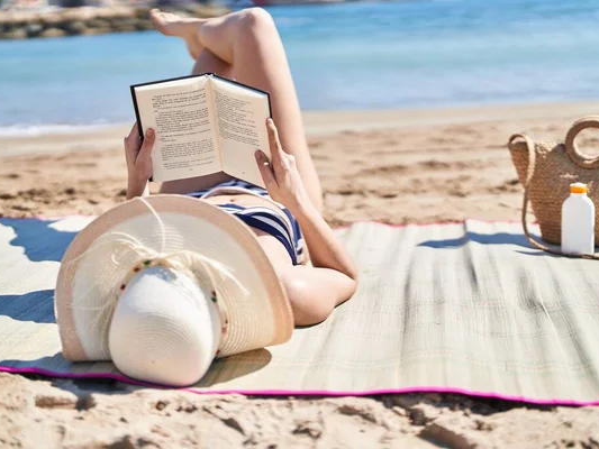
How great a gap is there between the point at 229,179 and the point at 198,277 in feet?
3.53

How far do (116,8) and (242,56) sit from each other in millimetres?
33196

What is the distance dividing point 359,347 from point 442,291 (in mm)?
534

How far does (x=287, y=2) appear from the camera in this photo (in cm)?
4000

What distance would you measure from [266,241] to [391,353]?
1.75 feet

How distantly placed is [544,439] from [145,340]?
39.1 inches

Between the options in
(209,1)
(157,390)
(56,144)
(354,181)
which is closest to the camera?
(157,390)

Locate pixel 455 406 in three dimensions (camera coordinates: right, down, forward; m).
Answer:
(0.40, 0.47, 1.99)

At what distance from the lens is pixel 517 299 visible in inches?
103

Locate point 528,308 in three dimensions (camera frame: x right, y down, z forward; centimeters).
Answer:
(75, 27, 255)

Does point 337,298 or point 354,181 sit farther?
point 354,181

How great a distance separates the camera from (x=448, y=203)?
4218mm

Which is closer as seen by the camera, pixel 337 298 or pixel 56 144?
pixel 337 298

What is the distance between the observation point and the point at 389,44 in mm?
15325

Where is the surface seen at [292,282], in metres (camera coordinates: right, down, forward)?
(-0.02, 0.17, 2.31)

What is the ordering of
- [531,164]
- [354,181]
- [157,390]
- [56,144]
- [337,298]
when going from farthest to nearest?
[56,144]
[354,181]
[531,164]
[337,298]
[157,390]

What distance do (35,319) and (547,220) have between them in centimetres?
206

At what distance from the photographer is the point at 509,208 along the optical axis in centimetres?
407

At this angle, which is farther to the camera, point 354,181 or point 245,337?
point 354,181

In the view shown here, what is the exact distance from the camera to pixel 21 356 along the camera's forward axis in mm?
2330

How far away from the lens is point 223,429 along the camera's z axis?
1930 millimetres

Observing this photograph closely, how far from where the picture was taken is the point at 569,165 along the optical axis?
3.22 meters

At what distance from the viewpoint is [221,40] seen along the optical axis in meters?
3.14
